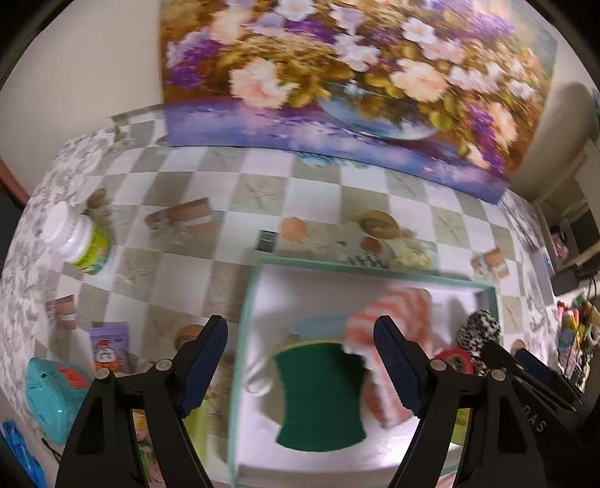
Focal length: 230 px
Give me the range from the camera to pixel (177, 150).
29.7 centimeters
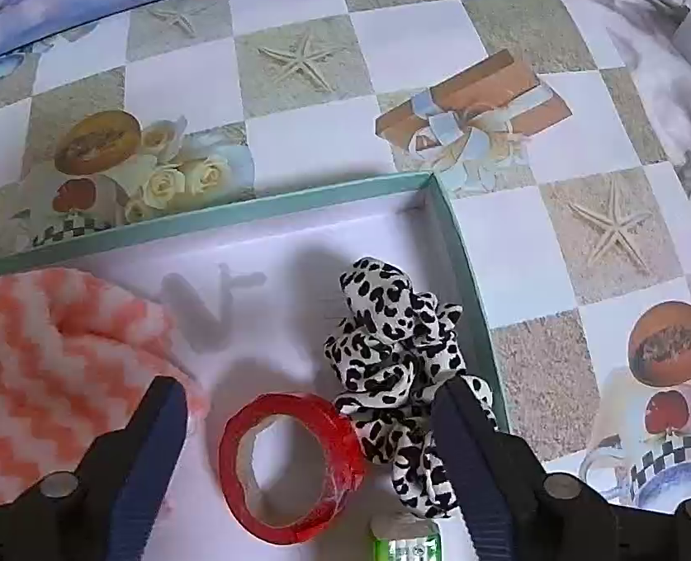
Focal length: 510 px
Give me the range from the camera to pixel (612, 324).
20.7 centimeters
